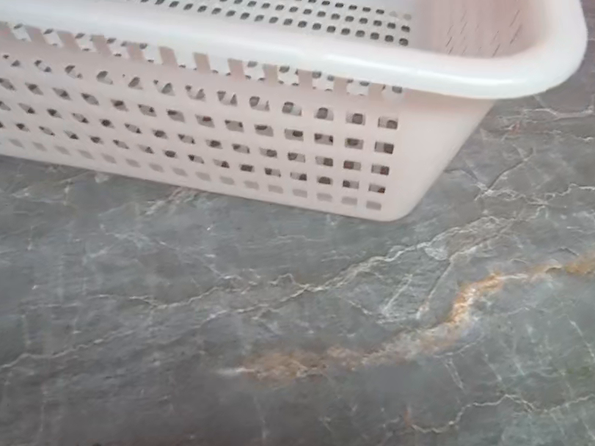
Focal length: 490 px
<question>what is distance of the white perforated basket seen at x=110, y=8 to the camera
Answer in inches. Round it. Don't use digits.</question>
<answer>Five inches.</answer>
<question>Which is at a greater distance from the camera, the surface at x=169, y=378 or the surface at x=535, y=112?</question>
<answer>The surface at x=535, y=112.</answer>
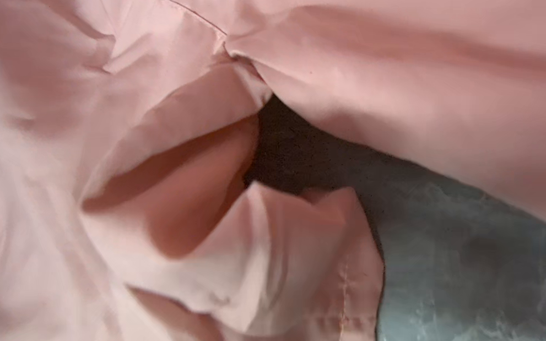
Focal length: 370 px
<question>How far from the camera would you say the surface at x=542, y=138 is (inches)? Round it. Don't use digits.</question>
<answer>Four inches.</answer>
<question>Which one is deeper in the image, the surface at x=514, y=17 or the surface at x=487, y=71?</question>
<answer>The surface at x=514, y=17.</answer>
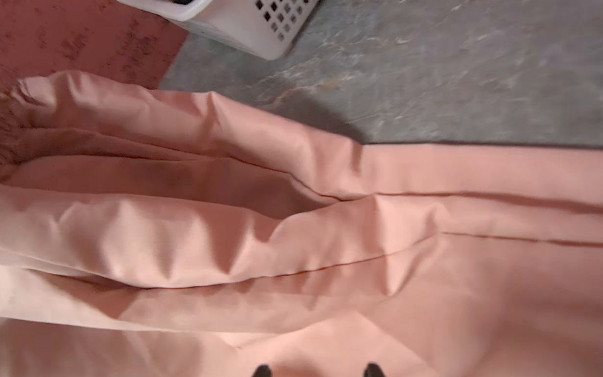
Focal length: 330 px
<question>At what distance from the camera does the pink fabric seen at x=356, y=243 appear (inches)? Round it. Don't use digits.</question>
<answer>Eight inches.</answer>
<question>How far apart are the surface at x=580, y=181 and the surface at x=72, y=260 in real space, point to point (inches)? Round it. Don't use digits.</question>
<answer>Ten inches.</answer>
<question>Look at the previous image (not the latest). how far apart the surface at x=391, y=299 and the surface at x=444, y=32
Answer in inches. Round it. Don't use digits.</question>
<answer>Four inches.</answer>
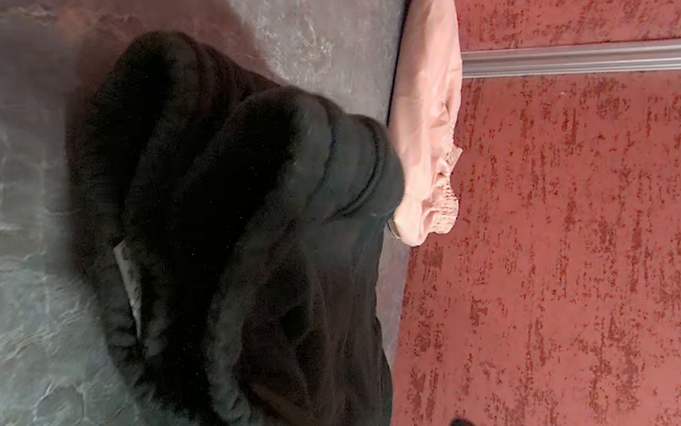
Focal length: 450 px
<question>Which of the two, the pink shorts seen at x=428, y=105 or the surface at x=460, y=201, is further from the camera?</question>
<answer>The surface at x=460, y=201.</answer>
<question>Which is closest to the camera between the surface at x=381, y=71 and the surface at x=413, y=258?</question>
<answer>The surface at x=381, y=71.</answer>
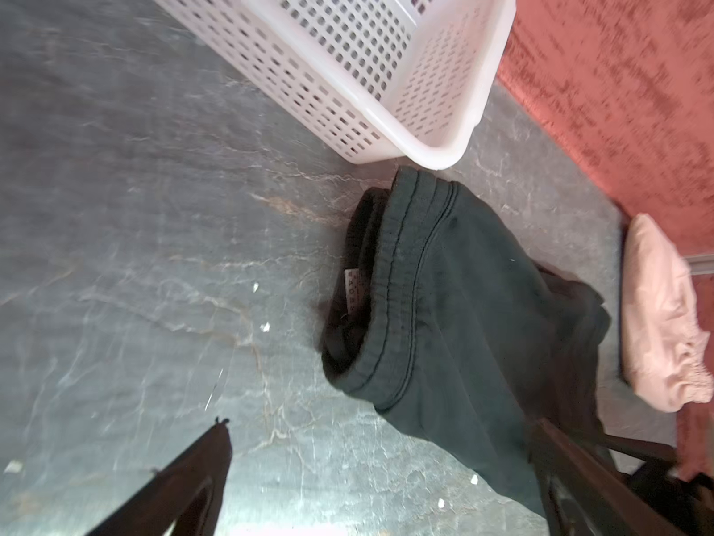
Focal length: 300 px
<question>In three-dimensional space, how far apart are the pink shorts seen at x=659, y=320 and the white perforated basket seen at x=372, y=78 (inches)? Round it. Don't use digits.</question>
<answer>Twenty-six inches.</answer>
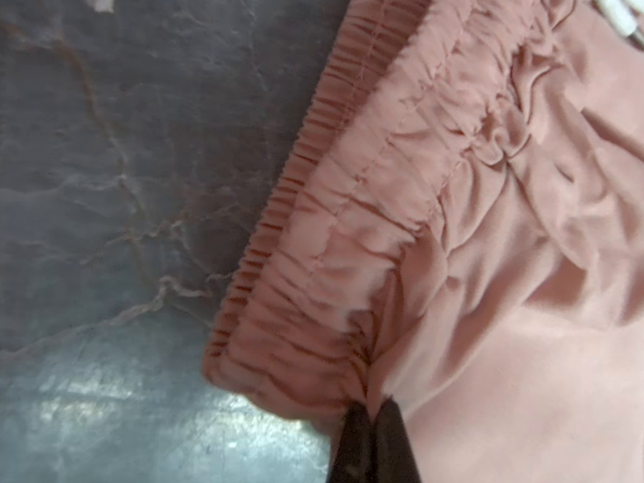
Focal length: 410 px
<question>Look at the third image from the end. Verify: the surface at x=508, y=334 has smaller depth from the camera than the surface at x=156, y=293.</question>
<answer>No.</answer>
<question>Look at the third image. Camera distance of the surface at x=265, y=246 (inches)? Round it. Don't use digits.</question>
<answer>Seven inches.</answer>
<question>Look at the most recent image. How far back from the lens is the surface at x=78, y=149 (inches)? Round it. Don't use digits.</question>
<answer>Four inches.</answer>
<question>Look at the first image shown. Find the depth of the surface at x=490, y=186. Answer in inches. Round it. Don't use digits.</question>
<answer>Ten inches.</answer>
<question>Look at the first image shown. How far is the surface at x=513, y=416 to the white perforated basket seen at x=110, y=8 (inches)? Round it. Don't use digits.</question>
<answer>Seven inches.</answer>
